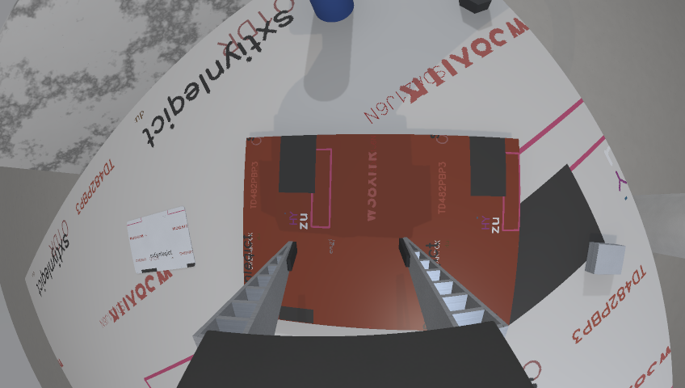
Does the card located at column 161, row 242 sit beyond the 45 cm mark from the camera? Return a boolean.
False
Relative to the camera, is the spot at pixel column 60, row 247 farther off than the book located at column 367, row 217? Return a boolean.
True
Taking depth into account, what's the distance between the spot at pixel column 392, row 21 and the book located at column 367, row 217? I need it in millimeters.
Approximately 158 mm
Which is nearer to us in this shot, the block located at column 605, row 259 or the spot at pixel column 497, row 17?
The block located at column 605, row 259
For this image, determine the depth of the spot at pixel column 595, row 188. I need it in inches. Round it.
Approximately 7 in
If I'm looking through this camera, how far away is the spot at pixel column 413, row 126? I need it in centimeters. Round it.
Approximately 21 cm
